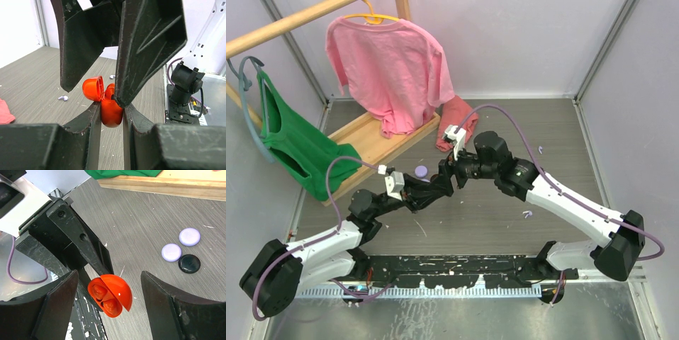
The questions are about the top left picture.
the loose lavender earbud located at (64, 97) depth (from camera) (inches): 18.4
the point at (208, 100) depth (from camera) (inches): 20.9
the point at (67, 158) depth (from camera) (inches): 1.9
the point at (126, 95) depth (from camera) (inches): 3.6
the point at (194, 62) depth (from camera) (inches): 15.6
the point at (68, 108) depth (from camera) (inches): 17.5
